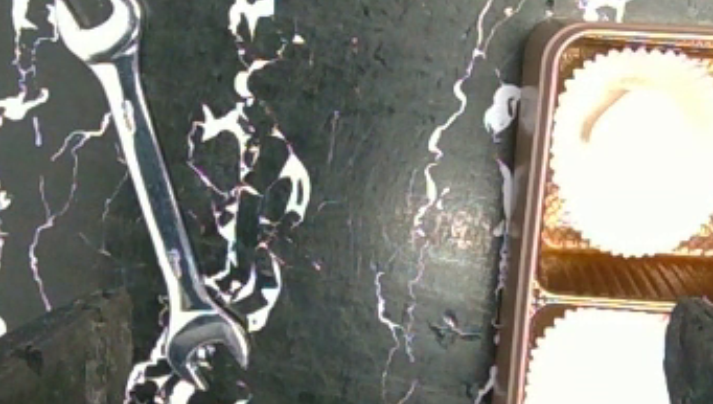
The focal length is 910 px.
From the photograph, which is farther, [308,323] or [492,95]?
[308,323]

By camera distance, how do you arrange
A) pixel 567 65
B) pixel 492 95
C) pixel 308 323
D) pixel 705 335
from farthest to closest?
1. pixel 308 323
2. pixel 492 95
3. pixel 567 65
4. pixel 705 335

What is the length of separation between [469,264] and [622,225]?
2.72 inches

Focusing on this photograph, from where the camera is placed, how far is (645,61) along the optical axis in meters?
0.323

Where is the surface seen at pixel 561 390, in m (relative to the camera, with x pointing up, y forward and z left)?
(-0.074, 0.350, -0.081)

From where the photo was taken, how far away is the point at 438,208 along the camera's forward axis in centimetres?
37.1

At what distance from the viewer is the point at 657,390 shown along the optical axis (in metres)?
0.352

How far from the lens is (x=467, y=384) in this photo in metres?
0.388

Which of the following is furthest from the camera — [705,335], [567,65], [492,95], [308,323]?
[308,323]

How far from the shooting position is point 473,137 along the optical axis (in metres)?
0.364

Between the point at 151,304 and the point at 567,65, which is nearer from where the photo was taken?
the point at 567,65

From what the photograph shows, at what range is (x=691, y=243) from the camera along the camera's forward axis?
0.344 m

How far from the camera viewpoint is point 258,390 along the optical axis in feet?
1.294

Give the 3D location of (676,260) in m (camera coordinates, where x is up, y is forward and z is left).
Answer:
(-0.023, 0.346, -0.125)

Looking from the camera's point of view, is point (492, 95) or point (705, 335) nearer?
point (705, 335)

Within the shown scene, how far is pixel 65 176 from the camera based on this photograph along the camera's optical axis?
0.377m

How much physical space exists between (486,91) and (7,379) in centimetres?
27.6

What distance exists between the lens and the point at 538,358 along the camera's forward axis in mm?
347

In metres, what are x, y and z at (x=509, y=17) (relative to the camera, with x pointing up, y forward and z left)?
(0.072, 0.352, -0.060)

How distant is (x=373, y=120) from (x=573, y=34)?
0.098 meters

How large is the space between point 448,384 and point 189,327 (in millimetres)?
114

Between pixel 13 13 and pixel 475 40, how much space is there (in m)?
0.182

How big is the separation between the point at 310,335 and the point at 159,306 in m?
0.065
